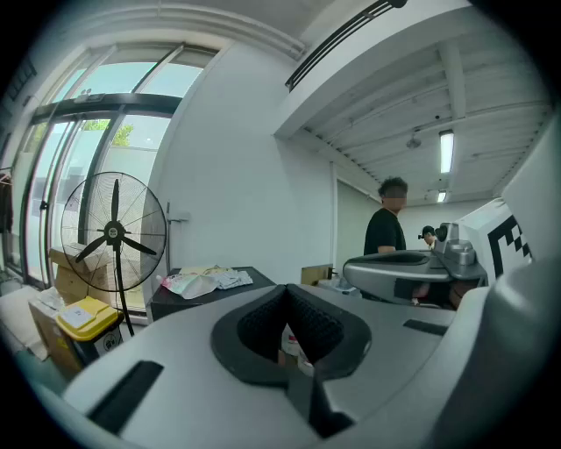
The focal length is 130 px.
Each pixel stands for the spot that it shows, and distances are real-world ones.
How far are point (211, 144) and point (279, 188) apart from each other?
85.4cm

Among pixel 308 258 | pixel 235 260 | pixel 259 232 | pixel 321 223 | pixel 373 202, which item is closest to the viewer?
pixel 235 260

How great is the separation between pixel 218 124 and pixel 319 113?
1225 millimetres

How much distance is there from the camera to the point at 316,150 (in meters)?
1.869

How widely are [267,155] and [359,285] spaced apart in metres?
1.582

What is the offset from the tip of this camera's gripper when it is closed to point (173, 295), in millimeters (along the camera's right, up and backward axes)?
(-444, -239, -288)

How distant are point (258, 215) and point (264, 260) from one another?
47.7 centimetres

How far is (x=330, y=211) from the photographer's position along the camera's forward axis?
2.027 meters

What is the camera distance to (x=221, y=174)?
3.765 ft

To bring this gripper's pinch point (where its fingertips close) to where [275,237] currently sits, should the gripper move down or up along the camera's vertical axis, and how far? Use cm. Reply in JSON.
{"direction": "down", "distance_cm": 10.9}

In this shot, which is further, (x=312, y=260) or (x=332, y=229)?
(x=332, y=229)

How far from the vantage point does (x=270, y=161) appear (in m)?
1.449

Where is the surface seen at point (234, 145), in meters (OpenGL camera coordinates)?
(-0.498, 0.803, -1.214)

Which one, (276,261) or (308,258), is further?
(308,258)

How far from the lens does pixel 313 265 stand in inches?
69.69

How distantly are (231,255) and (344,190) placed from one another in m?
2.485

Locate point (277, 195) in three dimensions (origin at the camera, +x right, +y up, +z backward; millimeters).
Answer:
(-59, 313, -1485)

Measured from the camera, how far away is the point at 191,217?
1.001 metres

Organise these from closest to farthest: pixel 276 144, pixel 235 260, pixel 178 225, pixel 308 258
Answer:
pixel 178 225
pixel 235 260
pixel 276 144
pixel 308 258

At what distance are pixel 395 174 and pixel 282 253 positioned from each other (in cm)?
338.4

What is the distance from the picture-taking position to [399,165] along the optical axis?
2.154m

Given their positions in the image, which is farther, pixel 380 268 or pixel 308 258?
pixel 308 258

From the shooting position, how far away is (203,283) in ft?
1.609

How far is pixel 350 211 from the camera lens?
2.662 metres

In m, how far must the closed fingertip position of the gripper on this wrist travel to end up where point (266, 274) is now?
1.374

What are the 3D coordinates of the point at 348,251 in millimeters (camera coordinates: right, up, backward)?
(1369, -598, -2563)

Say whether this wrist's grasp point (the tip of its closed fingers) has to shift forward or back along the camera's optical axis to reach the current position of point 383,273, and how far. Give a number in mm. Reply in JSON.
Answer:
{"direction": "back", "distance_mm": 19}
